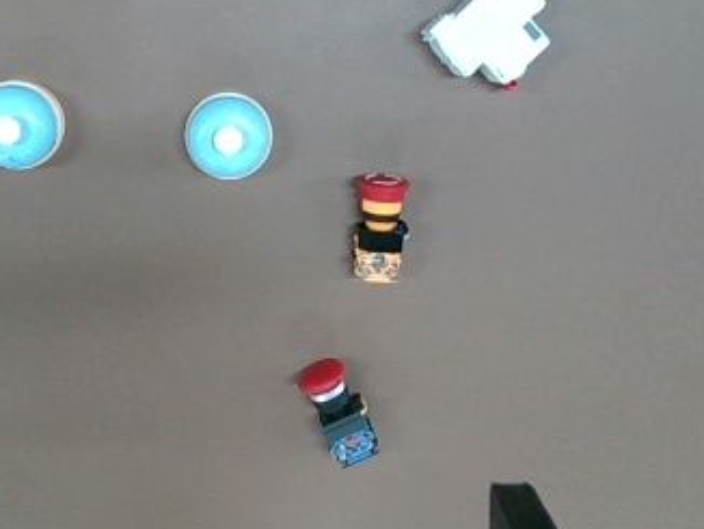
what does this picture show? it's a top-down view of some red-headed push buttons, round blue objects and a pale plastic part lying on a grey-brown surface.
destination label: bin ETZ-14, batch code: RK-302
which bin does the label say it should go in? it should go in bin ETZ-14.
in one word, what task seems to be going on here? sorting
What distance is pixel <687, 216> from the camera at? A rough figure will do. 67 centimeters
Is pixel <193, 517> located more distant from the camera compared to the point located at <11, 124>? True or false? true
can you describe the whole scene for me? a few parts are spread out on a plain grey-brown surface seen from above. there are two push-button switches with red mushroom heads, two round blue objects with white centres on the left, and a whitish block-shaped part at the top. a dark piece, probably part of the gripper, pokes in at the bottom edge.
